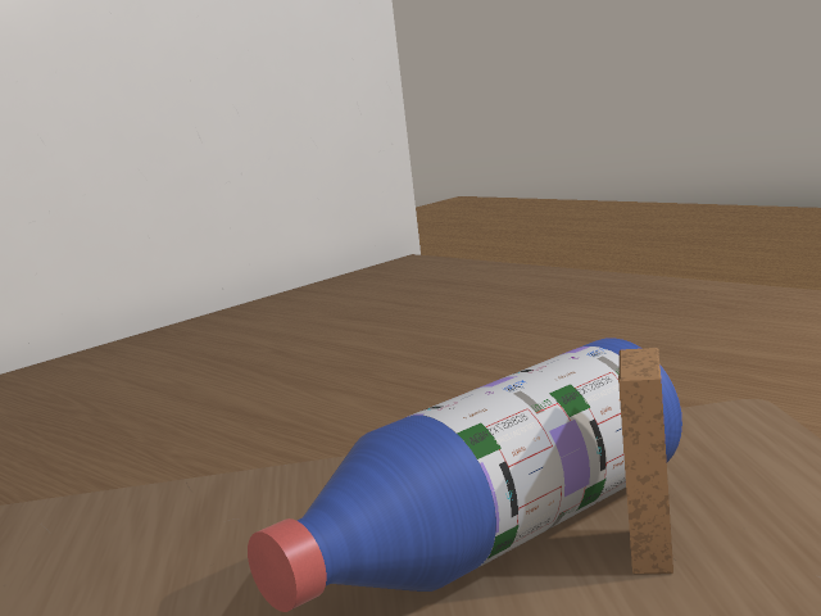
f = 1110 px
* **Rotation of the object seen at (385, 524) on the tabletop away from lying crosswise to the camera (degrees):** 42 degrees
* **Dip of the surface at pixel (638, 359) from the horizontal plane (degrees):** 0 degrees
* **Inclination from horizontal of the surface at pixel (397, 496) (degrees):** 54 degrees
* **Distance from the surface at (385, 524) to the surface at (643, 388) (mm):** 107 mm
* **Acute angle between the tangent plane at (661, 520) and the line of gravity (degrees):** 0 degrees
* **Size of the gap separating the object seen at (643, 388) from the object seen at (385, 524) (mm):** 7 mm
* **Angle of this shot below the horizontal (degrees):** 14 degrees
